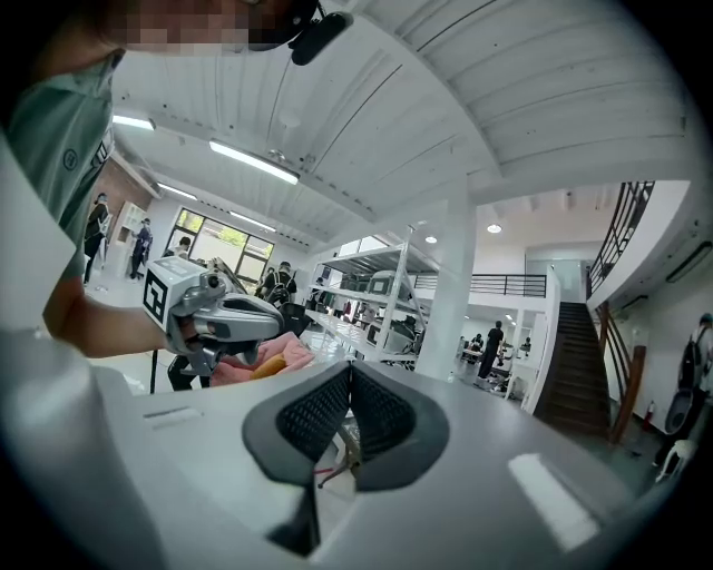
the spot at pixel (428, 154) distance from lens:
4.5 feet
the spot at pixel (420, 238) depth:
21.6 feet
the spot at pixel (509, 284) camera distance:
15.1 feet
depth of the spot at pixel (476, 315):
19.8 feet
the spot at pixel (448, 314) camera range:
4.1 feet
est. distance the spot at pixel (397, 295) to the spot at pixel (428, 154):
4.7 feet
